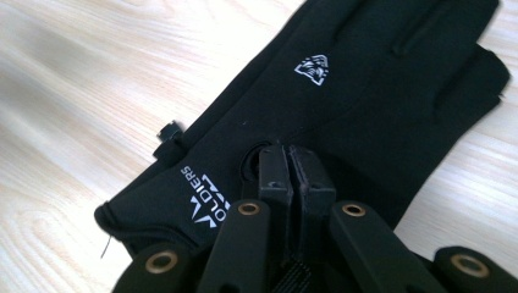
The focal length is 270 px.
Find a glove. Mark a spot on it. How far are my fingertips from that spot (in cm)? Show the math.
Where the fingertips would meet: at (279, 162), depth ~ 11.2 cm
Glove: at (380, 82), depth ~ 9.9 cm
Ahead = object depth - fingertip depth = 9.9 - 11.2 = -1.3 cm
Right of the fingertips ~ 3.7 cm
Down from the fingertips ~ -3.1 cm
Distance = sqrt(ahead**2 + right**2 + down**2) = sqrt((-1.3)**2 + 3.7**2 + (-3.1)**2) = 5.0 cm
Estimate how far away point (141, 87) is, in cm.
17.4
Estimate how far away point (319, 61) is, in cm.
11.4
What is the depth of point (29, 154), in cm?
17.8
